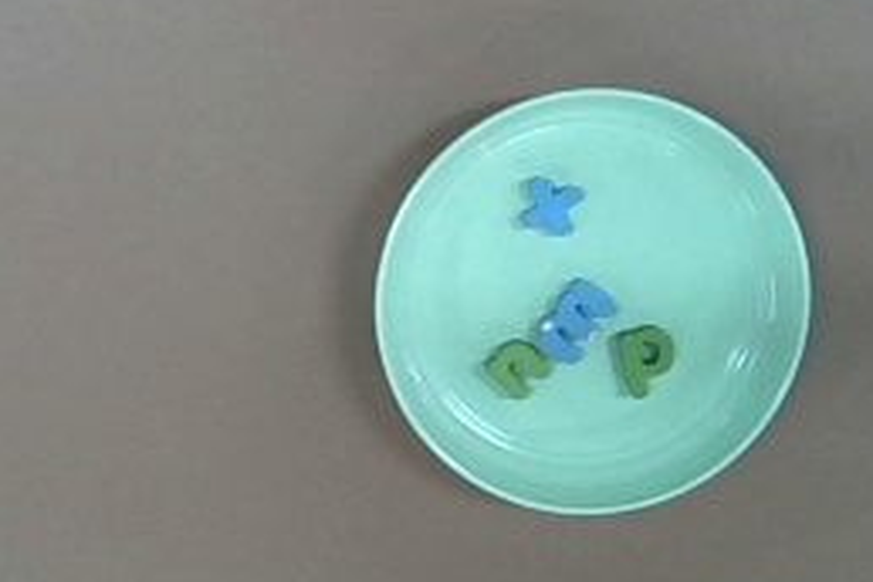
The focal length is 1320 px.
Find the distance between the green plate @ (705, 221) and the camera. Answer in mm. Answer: Looks like 618 millimetres.
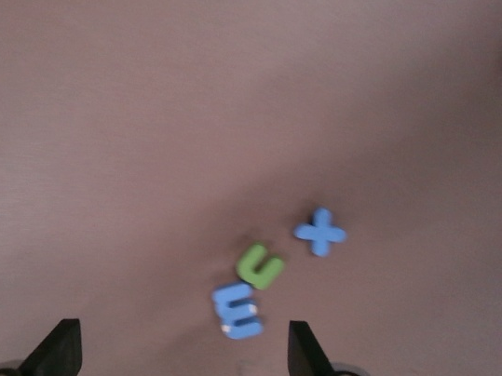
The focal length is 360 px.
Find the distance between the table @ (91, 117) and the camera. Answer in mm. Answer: Looks like 215 millimetres.
